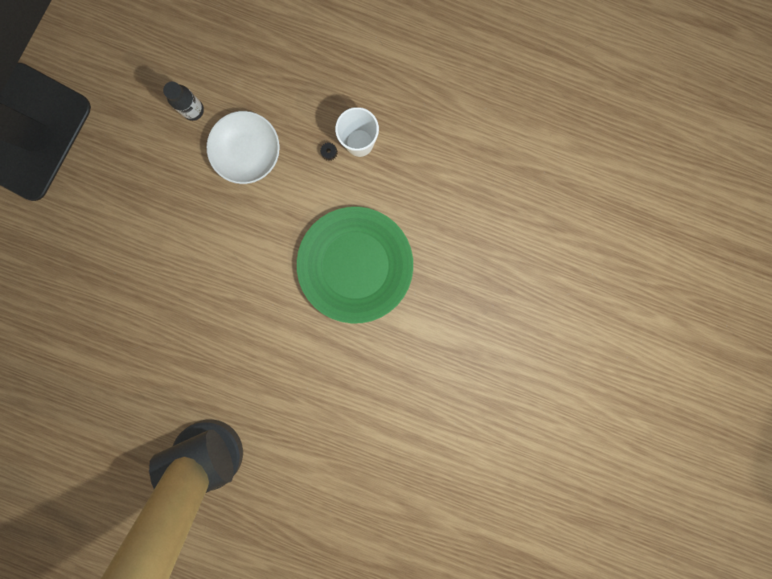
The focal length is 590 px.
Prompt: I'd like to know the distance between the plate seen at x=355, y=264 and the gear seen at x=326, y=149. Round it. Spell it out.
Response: twenty-two centimetres

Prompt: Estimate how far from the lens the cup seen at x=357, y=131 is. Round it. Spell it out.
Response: one hundred ten centimetres

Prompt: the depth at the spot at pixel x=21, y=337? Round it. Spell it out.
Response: one hundred eleven centimetres

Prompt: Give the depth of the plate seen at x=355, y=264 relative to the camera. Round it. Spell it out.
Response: one hundred ten centimetres

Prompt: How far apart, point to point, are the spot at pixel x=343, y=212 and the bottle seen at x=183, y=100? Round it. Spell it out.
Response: thirty-three centimetres

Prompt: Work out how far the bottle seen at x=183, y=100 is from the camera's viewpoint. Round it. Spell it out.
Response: one hundred two centimetres

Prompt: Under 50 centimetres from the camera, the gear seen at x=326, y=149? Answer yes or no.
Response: no

